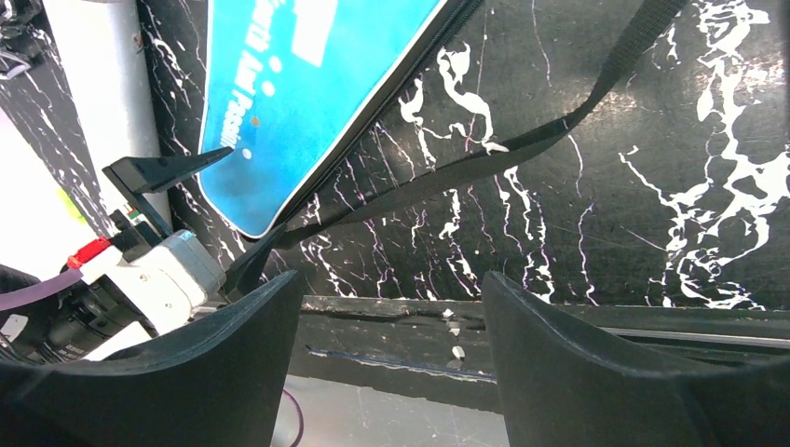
Input: Would the long white tube be cut away before the middle if you cropped the photo bit by bit from its right side?
Output: no
Input: Looking through the wrist camera, on which side of the gripper would you not find the long white tube: left or right?
Output: right
